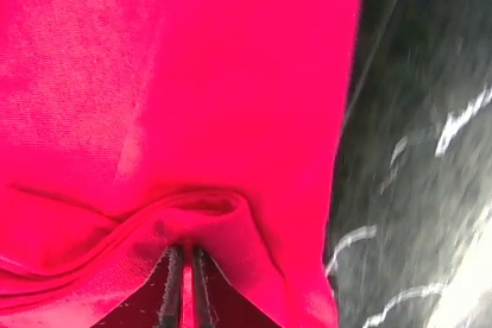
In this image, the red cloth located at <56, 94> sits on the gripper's left.
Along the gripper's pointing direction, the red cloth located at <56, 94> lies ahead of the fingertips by 4.0 centimetres.
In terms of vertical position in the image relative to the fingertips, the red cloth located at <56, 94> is further up.
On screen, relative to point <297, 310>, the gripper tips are higher.
